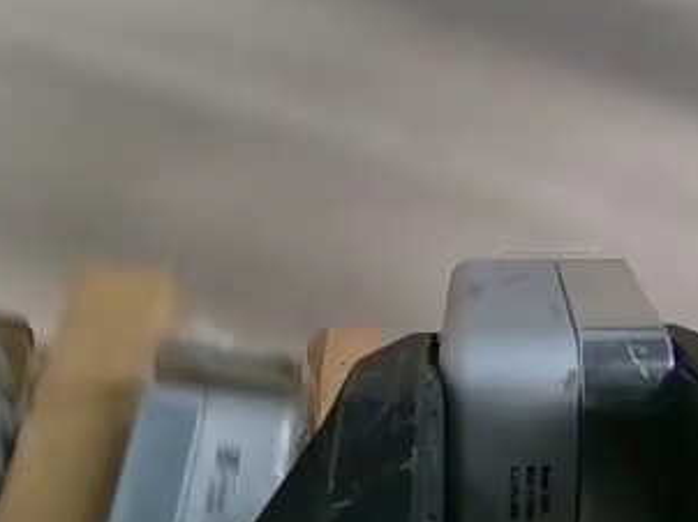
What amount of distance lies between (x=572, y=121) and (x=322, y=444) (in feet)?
0.68

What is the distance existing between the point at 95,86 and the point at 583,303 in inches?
7.14

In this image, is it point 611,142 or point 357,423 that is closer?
point 357,423

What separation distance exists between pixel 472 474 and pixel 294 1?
0.715 ft

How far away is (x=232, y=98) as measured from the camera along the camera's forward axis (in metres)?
0.25

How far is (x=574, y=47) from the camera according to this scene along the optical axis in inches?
11.24

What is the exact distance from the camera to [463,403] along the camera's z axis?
0.271 feet

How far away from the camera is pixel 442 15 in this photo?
0.28m

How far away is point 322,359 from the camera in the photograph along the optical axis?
15.8cm

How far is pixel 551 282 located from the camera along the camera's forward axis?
9.6cm

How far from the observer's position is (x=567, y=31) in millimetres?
290

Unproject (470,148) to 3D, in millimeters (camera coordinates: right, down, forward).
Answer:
(34, -31, 249)

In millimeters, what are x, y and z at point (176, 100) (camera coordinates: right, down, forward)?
(-43, -41, 243)

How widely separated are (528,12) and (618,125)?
0.172ft

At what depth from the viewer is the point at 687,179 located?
256mm

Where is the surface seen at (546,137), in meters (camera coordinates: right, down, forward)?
(0.056, -0.035, 0.257)

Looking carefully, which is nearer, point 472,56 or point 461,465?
point 461,465

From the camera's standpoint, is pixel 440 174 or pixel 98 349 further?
pixel 440 174

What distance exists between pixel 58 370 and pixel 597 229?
14.5 cm

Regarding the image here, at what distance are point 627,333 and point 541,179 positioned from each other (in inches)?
6.67

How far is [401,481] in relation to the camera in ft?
0.22

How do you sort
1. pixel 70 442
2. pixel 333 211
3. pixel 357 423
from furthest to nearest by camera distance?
pixel 333 211 > pixel 70 442 > pixel 357 423

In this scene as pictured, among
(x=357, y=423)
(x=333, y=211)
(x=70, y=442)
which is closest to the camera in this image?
(x=357, y=423)
